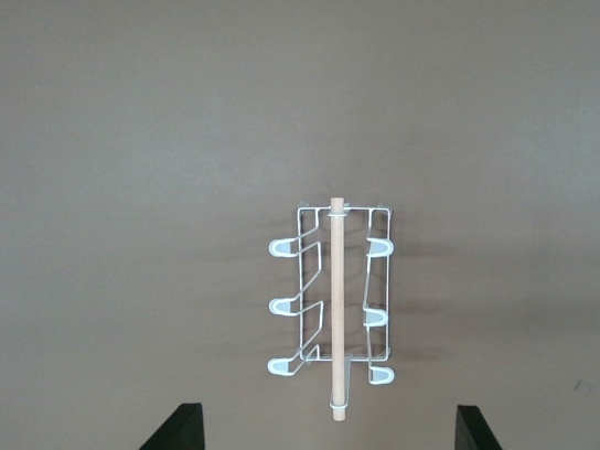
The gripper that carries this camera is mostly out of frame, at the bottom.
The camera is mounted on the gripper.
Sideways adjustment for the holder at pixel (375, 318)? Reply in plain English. To be in line with the holder at pixel (375, 318), the fingertips should slide 1.2 inches to the right.
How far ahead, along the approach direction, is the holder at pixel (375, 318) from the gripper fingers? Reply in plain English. The forward offset of the holder at pixel (375, 318) from the gripper's fingertips along the approach axis is 12.4 inches.
